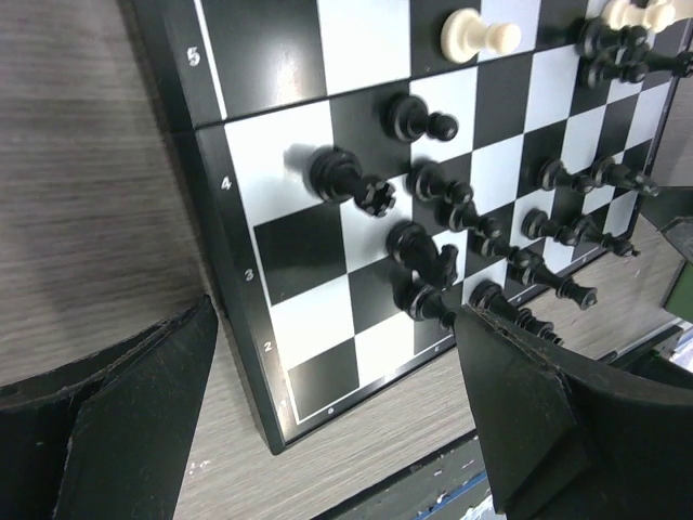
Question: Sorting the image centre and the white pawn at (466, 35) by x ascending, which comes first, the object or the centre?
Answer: the centre

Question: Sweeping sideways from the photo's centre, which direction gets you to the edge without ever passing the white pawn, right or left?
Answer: left

